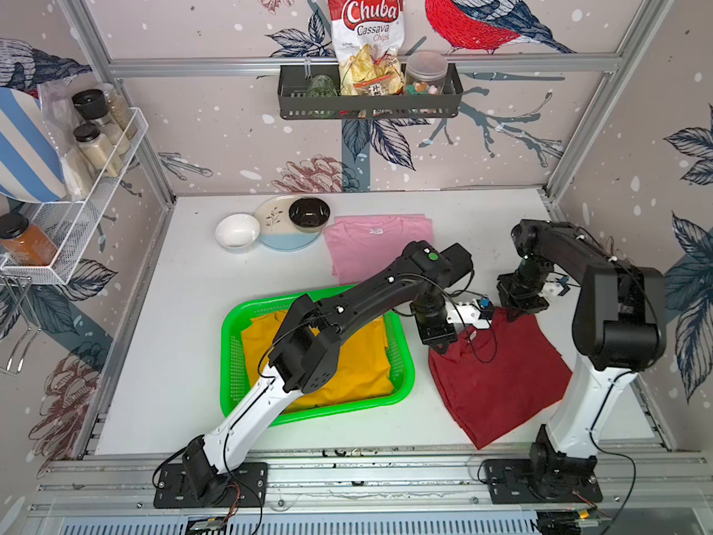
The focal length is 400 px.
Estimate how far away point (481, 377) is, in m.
0.865
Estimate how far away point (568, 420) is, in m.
0.623
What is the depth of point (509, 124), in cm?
113.6
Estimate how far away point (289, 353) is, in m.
0.597
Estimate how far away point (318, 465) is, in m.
0.780
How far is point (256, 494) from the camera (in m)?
0.733
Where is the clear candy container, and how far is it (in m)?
(427, 70), 0.832 m
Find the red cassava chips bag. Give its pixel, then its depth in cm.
(367, 24), 80.8 cm
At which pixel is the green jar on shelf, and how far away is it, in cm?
(322, 84), 92.0 cm
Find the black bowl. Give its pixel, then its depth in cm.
(309, 213), 114.6 cm
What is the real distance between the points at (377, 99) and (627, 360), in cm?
62.7
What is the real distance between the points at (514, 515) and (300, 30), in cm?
106.4
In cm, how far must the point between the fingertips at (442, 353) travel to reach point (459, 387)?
8.2
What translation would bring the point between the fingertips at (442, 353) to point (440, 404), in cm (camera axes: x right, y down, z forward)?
-0.3, 10.8, 0.8
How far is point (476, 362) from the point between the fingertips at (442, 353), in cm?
11.7
